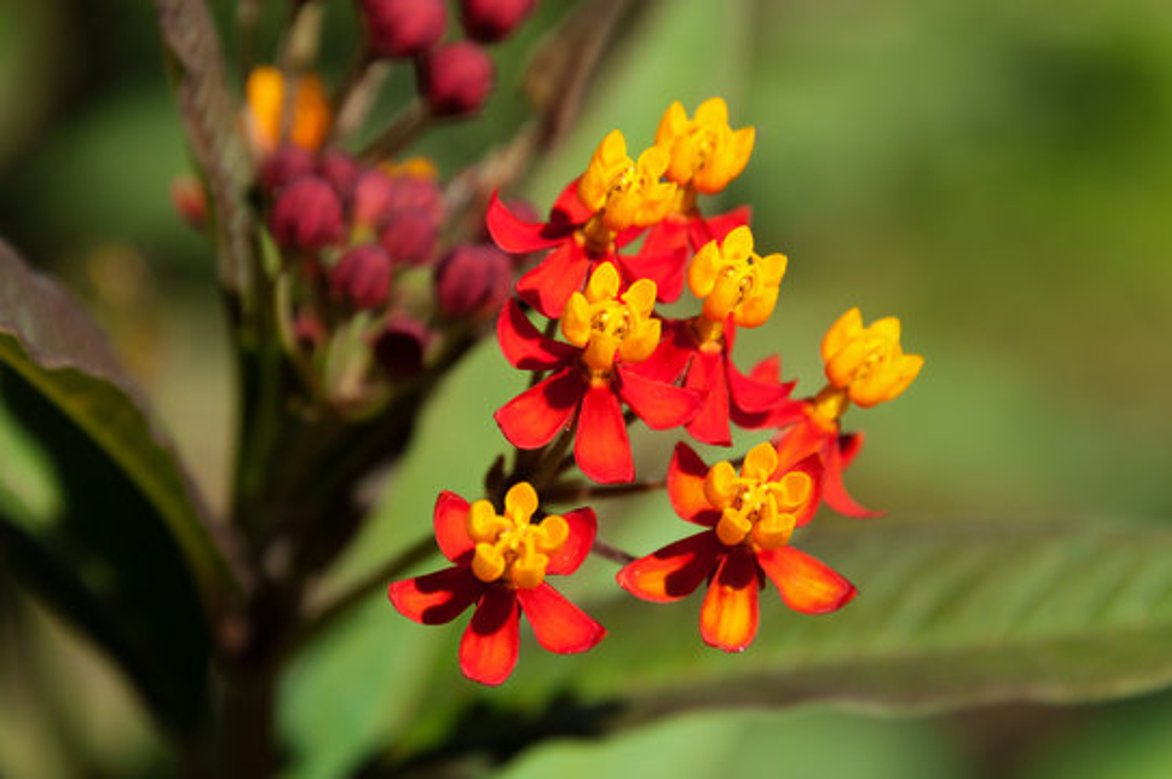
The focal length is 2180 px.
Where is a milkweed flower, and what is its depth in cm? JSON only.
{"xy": [740, 544], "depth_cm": 13.5}
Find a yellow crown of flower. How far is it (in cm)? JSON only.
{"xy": [613, 321], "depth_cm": 13.2}
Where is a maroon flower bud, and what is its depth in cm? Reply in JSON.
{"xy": [455, 78], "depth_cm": 16.7}
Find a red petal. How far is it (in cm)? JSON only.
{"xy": [671, 570], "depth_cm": 13.2}
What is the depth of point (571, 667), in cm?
17.2
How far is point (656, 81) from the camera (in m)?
0.205
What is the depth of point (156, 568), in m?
0.174
